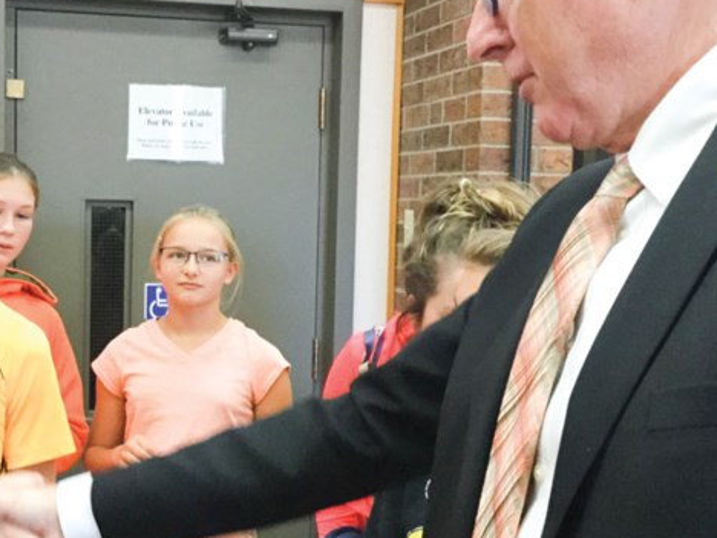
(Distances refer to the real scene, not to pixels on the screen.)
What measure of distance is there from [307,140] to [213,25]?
0.53 meters

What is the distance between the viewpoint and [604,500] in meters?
0.91

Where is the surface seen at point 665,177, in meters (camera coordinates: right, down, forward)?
(0.31, -0.09, 1.05)

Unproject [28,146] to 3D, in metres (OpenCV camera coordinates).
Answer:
(-1.12, -0.42, 3.27)

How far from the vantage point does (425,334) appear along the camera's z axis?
4.40 ft

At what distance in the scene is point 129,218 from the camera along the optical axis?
11.2 ft

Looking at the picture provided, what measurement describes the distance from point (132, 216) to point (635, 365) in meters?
2.71

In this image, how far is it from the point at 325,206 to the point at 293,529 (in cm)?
117

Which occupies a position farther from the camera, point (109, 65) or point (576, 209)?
point (109, 65)

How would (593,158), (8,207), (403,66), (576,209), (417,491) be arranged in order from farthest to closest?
(403,66) → (593,158) → (8,207) → (417,491) → (576,209)

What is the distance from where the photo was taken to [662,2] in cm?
106

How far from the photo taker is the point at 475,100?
3.15 m

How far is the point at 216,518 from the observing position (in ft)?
4.11

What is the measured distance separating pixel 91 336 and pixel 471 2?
1.67 meters

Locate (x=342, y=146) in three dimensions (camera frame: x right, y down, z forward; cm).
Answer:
(-6, -44, 358)

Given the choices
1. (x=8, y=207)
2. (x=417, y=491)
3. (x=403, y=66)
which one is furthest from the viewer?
(x=403, y=66)

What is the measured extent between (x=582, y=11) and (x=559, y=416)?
0.42m

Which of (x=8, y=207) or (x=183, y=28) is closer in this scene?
(x=8, y=207)

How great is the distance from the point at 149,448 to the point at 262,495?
1.35 metres

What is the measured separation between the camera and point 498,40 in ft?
3.87

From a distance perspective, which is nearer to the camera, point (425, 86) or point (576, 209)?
point (576, 209)

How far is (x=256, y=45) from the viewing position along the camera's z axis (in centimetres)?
351

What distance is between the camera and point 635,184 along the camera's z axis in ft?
3.62
